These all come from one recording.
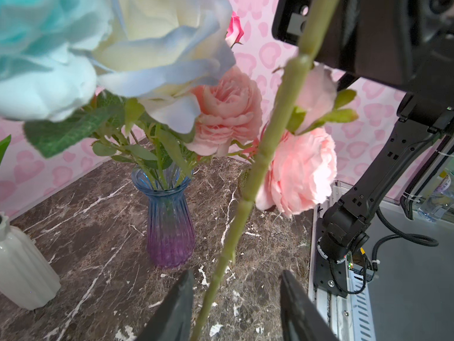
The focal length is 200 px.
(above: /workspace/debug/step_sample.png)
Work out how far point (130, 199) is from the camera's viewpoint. 594 mm
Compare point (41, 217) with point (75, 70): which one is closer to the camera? point (75, 70)
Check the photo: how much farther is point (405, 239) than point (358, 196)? 167 mm
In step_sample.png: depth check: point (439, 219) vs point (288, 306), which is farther point (439, 219)
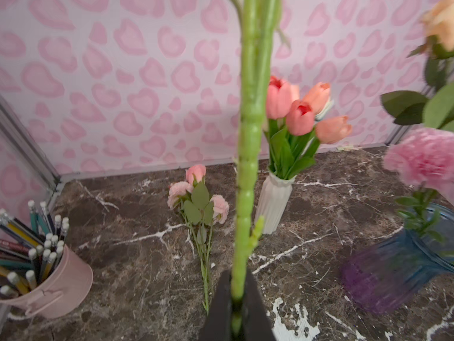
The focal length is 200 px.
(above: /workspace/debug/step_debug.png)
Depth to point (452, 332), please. 369 mm
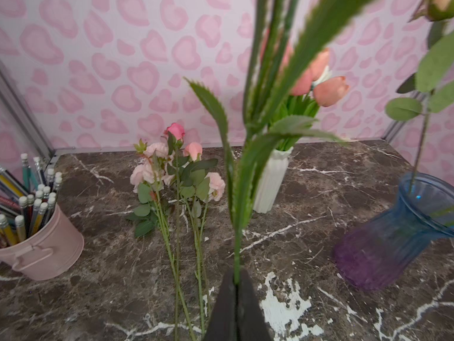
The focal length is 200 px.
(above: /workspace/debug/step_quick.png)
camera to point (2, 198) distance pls 281 mm
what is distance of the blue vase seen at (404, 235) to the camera 290 mm
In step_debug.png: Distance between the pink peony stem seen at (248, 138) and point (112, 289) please 473 mm
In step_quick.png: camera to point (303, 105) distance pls 314 mm
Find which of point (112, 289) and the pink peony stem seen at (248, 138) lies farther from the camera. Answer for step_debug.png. point (112, 289)
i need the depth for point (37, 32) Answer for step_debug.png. 385 mm
